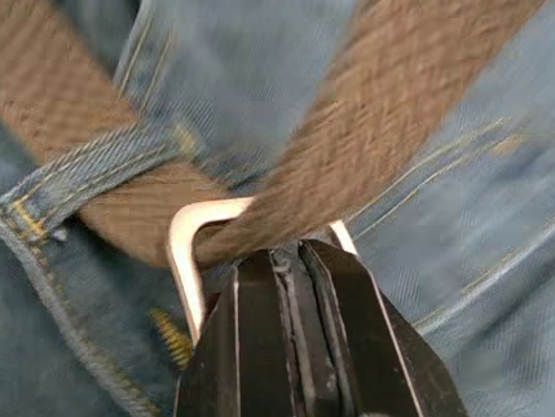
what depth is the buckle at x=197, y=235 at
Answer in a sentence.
That's 8.6 cm.
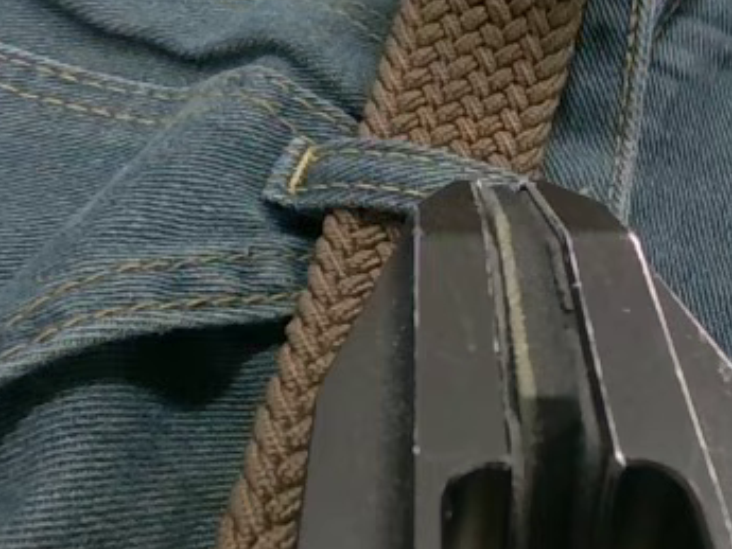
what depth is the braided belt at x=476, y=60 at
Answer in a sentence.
That's 10.6 cm.
